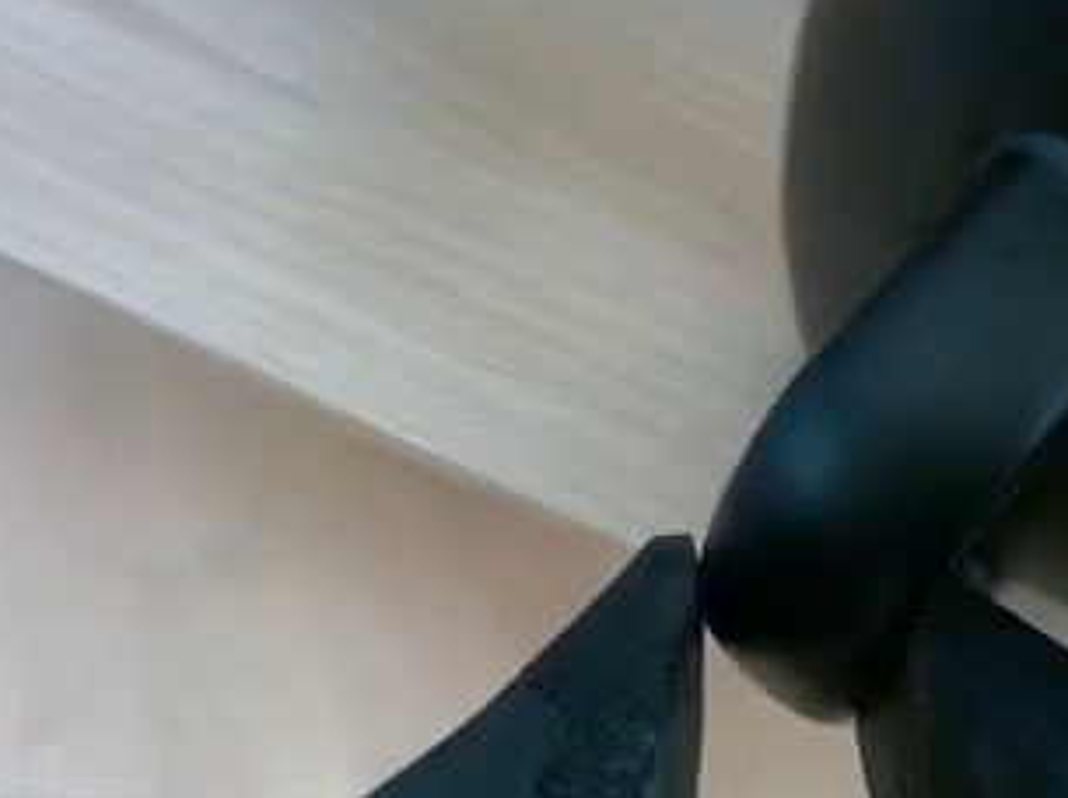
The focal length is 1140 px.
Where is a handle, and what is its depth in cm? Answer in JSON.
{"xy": [915, 418], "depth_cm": 8.8}
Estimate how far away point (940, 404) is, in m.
0.088
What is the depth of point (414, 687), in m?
0.306
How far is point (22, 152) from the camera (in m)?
0.206
